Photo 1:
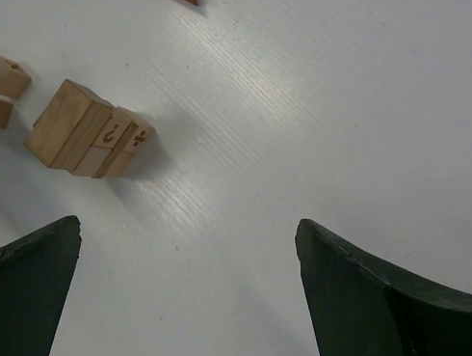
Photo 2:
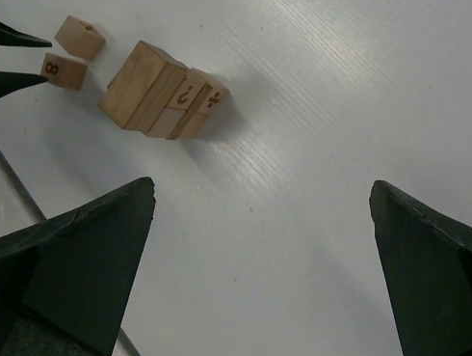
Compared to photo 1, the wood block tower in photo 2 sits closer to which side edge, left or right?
right
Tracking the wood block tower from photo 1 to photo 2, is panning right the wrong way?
no
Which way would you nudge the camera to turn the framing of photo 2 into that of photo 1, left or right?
right
